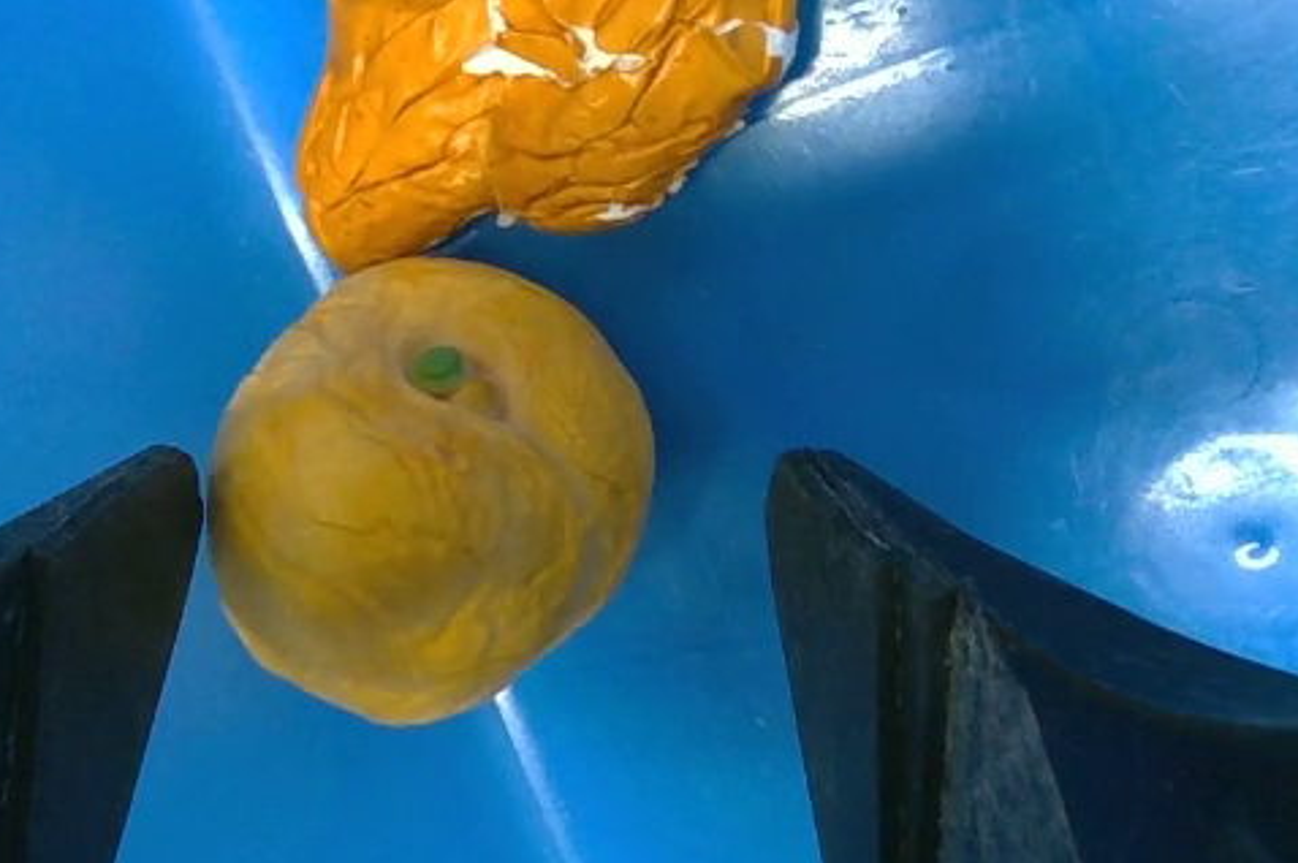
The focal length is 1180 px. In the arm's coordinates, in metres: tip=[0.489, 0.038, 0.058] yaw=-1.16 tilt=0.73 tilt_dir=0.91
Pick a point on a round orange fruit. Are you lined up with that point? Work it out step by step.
Round orange fruit: at (433, 487)
Going straight down, the gripper lands at: (479, 470)
Offset right in the image ≈ 0.001 m
Offset up in the image ≈ 0.003 m
Image right, in the arm's axes = (cos(yaw), sin(yaw)) = (cos(-1.16), sin(-1.16)) = (0.399, -0.917)
Image up, in the arm's axes = (-sin(yaw), cos(yaw)) = (0.917, 0.399)
Move = offset right · image right + offset up · image up = 0.001 · (0.399, -0.917) + 0.003 · (0.917, 0.399) = (0.003, 0.000) m
Target = tip + move = (0.489, 0.038) + (0.003, 0.000) = (0.492, 0.038) m
Distance to move = √(0.003² + 0.000²) = 0.003 m
Lined up (within 0.02 m)? 0.003 < 0.02, so yes
